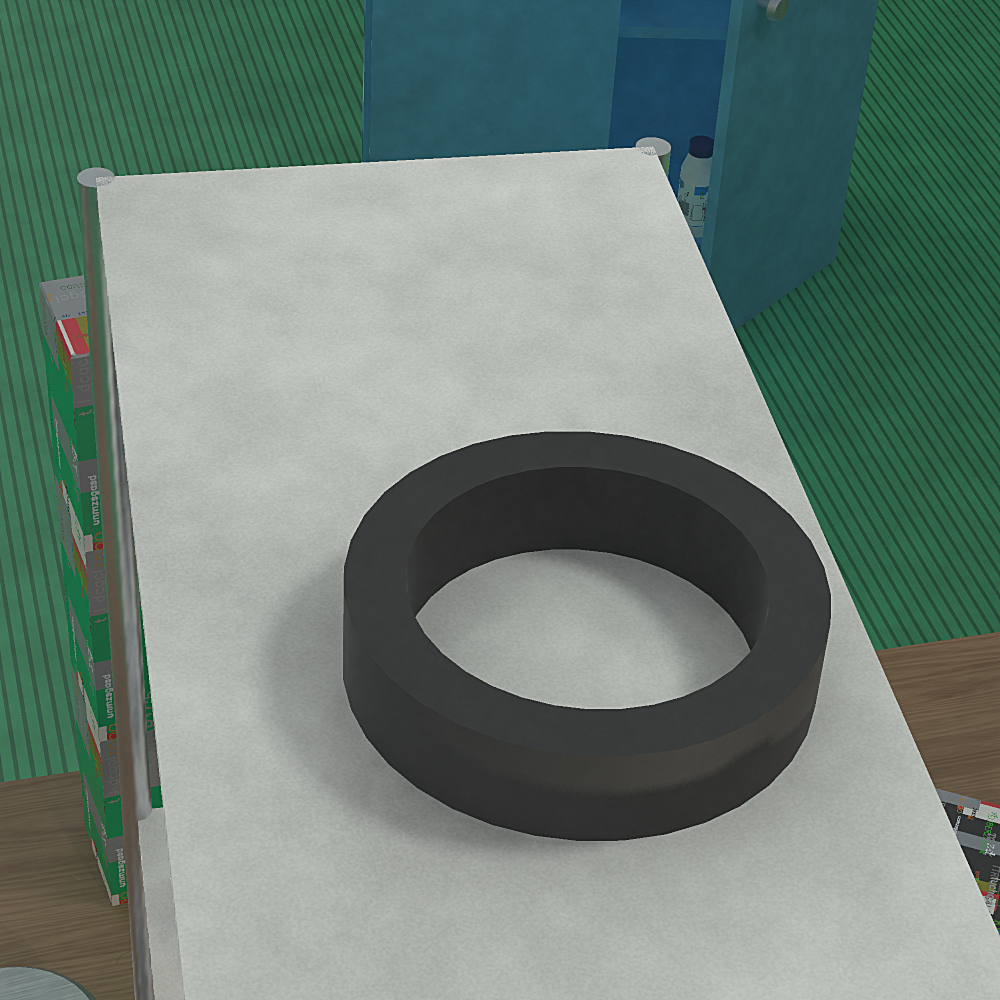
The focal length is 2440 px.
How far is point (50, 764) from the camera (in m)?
2.19
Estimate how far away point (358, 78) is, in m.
3.16
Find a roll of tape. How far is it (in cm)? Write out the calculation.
Pixel: (572, 749)
Endpoints: (343, 636), (827, 636)
Apparent size = 827 − 343 = 484 px
True size ≈ 9.9 cm
Depth = focal length × true size / apparent size = 2440 × 9.9 / 484 = 49.9 cm
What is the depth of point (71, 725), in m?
2.23
